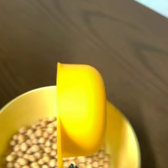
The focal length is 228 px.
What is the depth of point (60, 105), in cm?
11.7
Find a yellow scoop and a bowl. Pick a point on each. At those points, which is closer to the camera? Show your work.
Yellow scoop: pixel (80, 115), depth: about 11.7 cm
Bowl: pixel (130, 147), depth: about 17.6 cm
Comparison: 11.7 < 17.6
Closer to the camera: yellow scoop
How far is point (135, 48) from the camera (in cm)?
35.4
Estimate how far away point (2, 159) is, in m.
0.19
